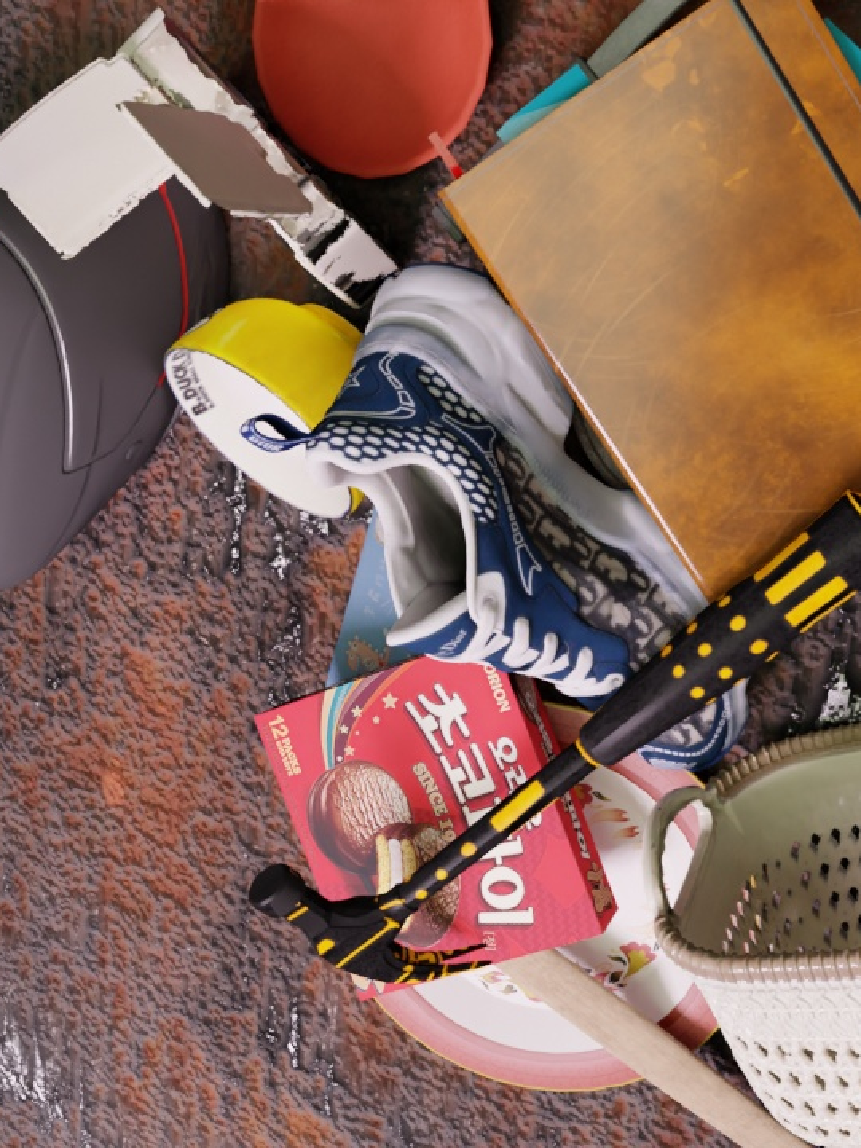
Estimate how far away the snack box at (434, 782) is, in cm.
72.5
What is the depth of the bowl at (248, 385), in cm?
72.0
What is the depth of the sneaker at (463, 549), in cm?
64.8
